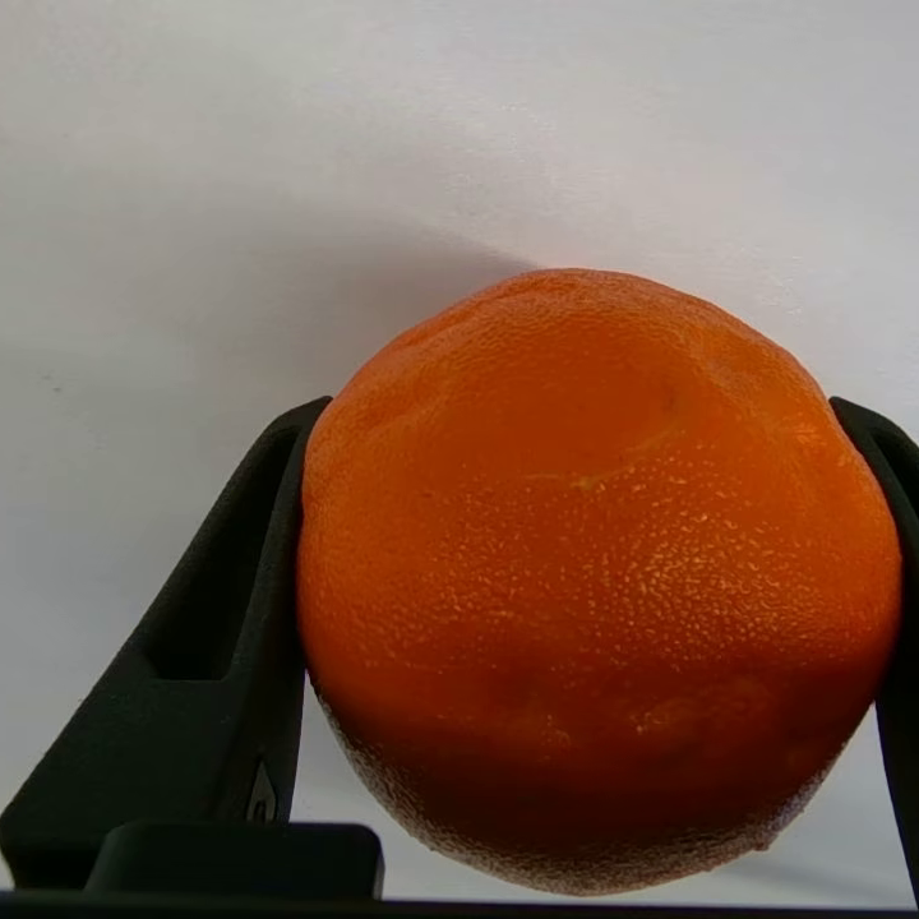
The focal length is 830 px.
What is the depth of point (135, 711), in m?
0.076
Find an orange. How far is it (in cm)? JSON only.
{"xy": [601, 544], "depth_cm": 7.5}
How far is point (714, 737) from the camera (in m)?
0.076
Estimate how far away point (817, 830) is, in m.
0.198
